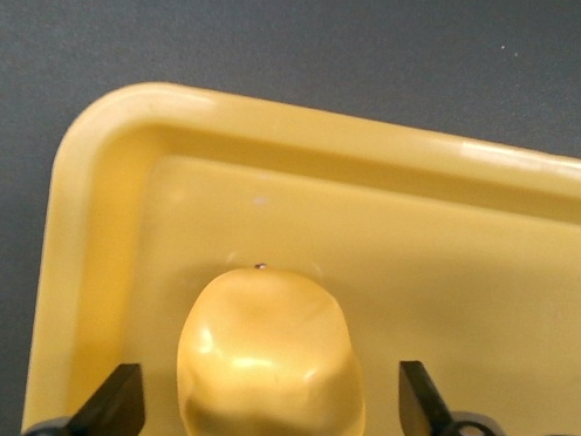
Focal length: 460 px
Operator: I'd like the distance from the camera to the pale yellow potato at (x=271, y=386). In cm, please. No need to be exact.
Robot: About 15 centimetres.
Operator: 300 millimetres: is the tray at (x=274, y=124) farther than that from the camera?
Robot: No.
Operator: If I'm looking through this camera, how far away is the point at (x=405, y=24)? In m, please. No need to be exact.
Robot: About 0.19 metres.
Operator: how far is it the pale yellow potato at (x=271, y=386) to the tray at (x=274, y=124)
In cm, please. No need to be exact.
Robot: About 9 centimetres.
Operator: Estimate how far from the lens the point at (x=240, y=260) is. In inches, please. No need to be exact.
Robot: About 8 inches.
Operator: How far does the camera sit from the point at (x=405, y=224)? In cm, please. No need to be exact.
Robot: About 20 centimetres.
